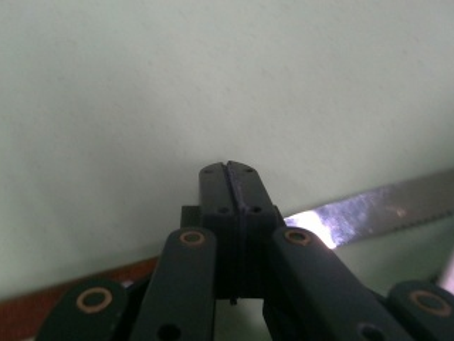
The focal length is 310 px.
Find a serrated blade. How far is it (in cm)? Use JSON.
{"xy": [385, 203], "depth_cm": 10.7}
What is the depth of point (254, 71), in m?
0.11
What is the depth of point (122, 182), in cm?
11.7
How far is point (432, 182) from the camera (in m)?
0.11
